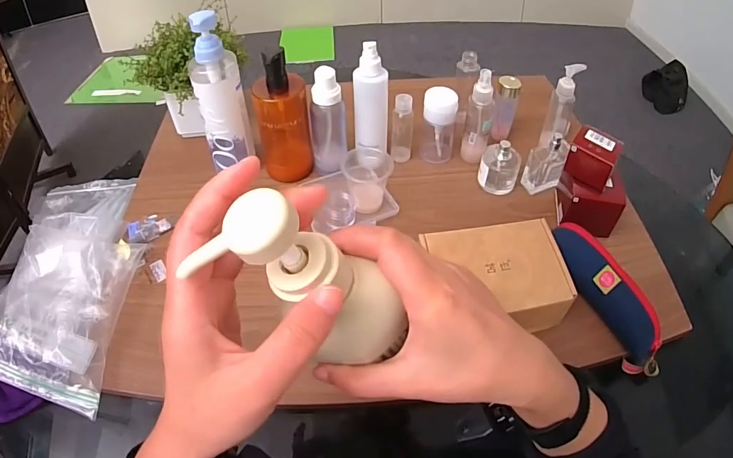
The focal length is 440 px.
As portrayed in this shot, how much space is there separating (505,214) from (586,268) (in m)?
0.14

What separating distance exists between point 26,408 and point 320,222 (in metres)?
0.44

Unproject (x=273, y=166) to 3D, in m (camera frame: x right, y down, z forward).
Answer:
(-0.129, -0.086, 0.593)

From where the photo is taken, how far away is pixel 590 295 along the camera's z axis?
0.44 meters

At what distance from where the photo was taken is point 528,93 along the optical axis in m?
0.76

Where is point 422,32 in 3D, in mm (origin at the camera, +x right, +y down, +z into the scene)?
(330, -1042, 2181)

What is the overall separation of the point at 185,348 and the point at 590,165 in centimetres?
47.6

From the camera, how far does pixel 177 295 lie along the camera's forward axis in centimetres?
17.1

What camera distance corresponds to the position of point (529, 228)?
0.47m

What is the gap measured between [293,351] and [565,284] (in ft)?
1.14

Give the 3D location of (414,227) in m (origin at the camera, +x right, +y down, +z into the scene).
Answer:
(0.060, -0.001, 0.539)

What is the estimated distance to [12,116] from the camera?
3.979 ft

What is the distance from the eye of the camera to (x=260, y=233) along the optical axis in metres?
0.16

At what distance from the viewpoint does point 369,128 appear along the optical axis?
22.46 inches

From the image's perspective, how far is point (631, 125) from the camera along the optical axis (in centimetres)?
167.6

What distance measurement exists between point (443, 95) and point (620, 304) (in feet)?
1.15

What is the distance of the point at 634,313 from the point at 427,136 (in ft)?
1.23

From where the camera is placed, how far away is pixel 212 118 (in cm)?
52.1
